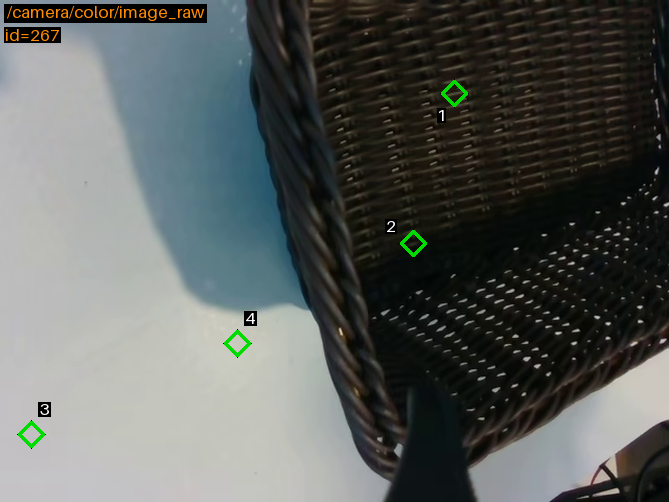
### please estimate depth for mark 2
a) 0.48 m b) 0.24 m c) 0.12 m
b)

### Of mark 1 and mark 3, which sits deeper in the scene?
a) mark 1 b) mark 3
a)

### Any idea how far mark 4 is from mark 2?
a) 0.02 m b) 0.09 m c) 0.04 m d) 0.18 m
b)

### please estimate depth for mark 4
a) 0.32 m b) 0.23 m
b)

